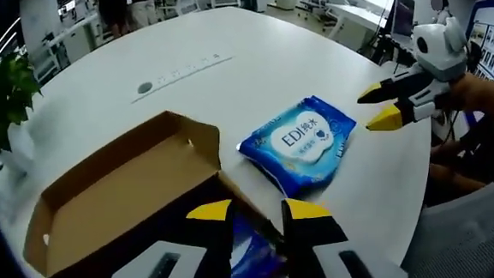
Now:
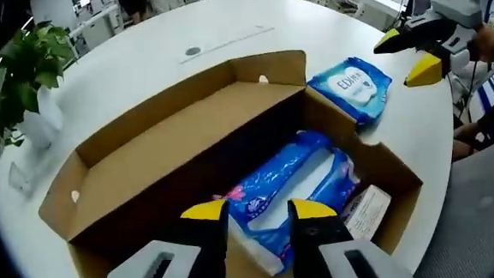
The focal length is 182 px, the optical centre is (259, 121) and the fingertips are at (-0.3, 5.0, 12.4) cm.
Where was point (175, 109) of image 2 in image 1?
[117, 164]
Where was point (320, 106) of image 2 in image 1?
[234, 196]
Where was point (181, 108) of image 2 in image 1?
[123, 163]
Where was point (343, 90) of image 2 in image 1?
[288, 147]
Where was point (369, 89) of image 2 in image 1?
[323, 141]
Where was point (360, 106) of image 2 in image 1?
[306, 167]
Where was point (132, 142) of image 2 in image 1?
[84, 194]
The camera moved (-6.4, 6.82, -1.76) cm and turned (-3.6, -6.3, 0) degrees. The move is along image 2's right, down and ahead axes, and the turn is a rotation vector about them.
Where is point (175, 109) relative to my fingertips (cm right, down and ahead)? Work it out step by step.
In image 1: (117, 164)
Lens distortion: too large to triangulate
Depth by eye: about 25.0 cm
Right of the camera: about -12.6 cm
Down from the camera: about -1.8 cm
From the fingertips = (right, down, depth) - fingertips = (-12.6, -1.8, 25.0) - (-0.3, 5.0, 12.4) = (-12.3, -6.8, 12.6) cm
Between the fingers? no
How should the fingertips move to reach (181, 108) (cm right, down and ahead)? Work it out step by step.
In image 1: (123, 163)
Lens distortion: too large to triangulate
Depth by eye: about 25.6 cm
Right of the camera: about -11.7 cm
Down from the camera: about -2.0 cm
From the fingertips = (right, down, depth) - fingertips = (-11.7, -2.0, 25.6) - (-0.3, 5.0, 12.4) = (-11.4, -7.0, 13.2) cm
Between the fingers? no
